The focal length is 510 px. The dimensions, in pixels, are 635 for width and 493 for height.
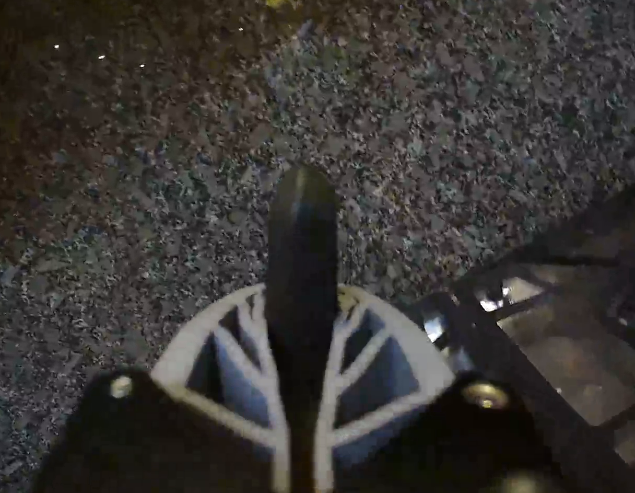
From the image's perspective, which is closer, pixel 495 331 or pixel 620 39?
pixel 495 331

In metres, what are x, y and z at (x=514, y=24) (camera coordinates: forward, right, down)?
(0.500, 0.210, -0.228)

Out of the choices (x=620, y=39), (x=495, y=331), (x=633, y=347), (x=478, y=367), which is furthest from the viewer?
(x=620, y=39)

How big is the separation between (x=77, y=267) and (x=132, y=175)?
0.117 metres

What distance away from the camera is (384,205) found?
542 mm

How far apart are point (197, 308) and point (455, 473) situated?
20.09 inches

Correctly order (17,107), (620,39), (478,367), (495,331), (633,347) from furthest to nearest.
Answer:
(620,39), (17,107), (495,331), (478,367), (633,347)

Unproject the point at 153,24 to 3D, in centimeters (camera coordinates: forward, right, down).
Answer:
(46.8, -16.4, -21.6)

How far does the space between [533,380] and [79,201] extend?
444mm

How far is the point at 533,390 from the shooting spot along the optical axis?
1.084 feet

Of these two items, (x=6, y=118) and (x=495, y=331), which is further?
(x=6, y=118)

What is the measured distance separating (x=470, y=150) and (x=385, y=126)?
0.318 ft

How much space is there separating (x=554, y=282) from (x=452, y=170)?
161 millimetres

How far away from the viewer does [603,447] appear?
0.880ft

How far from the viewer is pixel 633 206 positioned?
46.9 cm

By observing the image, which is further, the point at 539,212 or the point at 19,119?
the point at 539,212

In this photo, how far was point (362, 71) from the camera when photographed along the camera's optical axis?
50.1cm

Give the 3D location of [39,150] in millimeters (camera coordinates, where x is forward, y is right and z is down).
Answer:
(493, -286, -92)

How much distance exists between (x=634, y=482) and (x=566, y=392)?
0.102m

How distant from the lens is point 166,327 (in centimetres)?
55.9

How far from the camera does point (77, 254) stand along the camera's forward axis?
52.8 centimetres

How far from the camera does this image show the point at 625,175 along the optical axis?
55.6 cm

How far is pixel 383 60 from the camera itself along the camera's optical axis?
50.0cm
